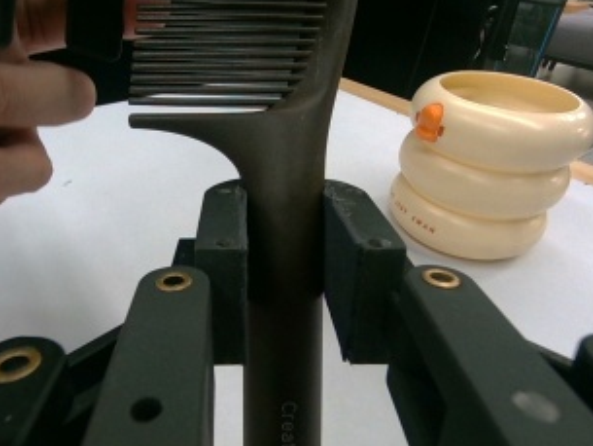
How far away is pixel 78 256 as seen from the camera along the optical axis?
25.7 cm

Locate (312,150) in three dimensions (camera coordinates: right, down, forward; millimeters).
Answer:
(3, -16, 92)

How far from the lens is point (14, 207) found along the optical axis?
0.290 m

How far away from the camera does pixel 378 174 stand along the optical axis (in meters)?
0.382

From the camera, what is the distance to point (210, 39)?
88 millimetres

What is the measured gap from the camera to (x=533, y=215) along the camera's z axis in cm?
27.3

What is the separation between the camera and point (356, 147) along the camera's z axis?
42.7cm

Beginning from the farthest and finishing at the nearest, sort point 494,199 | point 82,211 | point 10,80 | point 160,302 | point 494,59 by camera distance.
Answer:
point 494,59, point 82,211, point 494,199, point 10,80, point 160,302

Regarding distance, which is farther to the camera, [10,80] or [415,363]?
[10,80]

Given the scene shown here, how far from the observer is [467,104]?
24.7cm

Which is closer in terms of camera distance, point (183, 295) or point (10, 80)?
point (183, 295)

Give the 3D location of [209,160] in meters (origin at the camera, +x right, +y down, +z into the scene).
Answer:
(-0.080, -0.056, 0.375)

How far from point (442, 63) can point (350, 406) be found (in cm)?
142.3

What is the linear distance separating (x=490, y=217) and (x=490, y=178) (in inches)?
1.05

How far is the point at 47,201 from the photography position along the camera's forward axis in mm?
301

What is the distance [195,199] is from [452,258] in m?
0.188

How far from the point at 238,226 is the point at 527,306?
23.7 cm

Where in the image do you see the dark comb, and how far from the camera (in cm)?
[282,168], 9.1 cm
